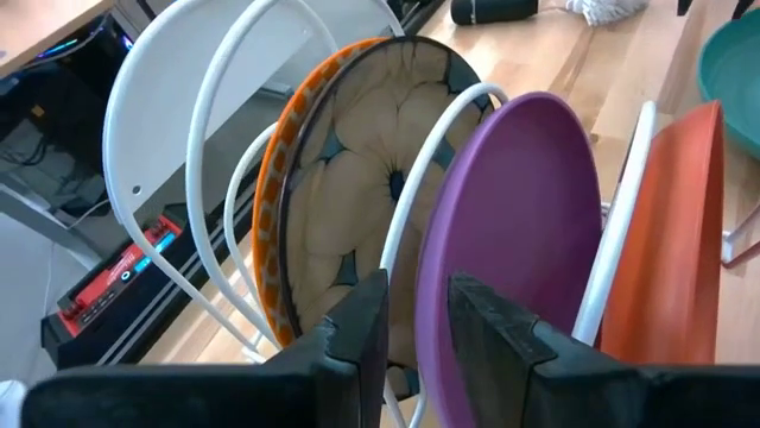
Estimate the distance between the camera and the patterned plate at [280, 148]. [mm]

162 mm

To line the hand up with the patterned plate at [280, 148], how far left or right, and how far up or down? [mm]

54 mm left / 28 mm up

What's the distance to the purple plate at [515, 219] from the camera position? [mm]

228 mm

The gripper needs to line up with the purple plate at [515, 219]; what side-to-side move does that take? [mm]

68 mm right

